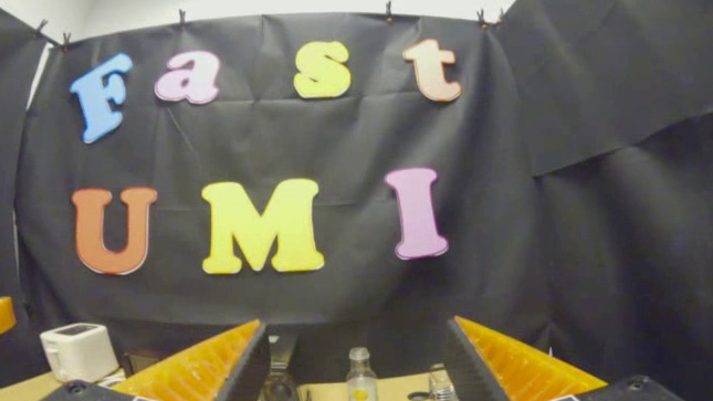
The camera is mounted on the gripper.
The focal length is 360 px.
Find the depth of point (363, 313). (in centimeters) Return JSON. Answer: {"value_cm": 101.0}
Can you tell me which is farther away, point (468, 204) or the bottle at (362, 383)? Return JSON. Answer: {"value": "point (468, 204)"}
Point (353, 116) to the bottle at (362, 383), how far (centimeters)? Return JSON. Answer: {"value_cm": 90.1}
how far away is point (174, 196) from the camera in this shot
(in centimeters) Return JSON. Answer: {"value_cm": 100.0}
